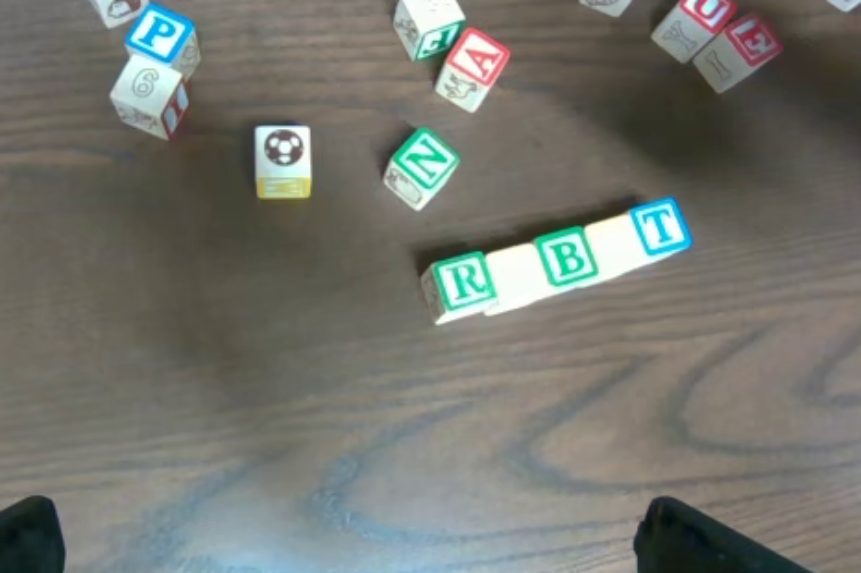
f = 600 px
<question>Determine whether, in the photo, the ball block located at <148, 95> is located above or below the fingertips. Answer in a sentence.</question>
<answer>The ball block located at <148, 95> appears above the fingertips in the photo.</answer>
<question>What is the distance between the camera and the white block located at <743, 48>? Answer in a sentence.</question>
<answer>Looking through the camera, the white block located at <743, 48> is about 367mm away.</answer>
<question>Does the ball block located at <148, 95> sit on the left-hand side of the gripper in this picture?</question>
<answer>Yes</answer>
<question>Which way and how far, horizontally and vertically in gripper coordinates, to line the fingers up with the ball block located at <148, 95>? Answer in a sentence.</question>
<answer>It's 106mm to the left and 39mm up in the gripper's frame.</answer>
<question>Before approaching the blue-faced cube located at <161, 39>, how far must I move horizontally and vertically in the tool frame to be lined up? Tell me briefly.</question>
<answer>It's 101mm to the left and 66mm up.</answer>
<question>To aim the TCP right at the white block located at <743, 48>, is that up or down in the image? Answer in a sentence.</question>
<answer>The gripper, to aim squarely at the white block located at <743, 48>, must move in the image up.</answer>
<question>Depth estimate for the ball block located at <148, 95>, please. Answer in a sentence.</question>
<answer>In camera coordinates, the ball block located at <148, 95> has a depth of 323mm.</answer>
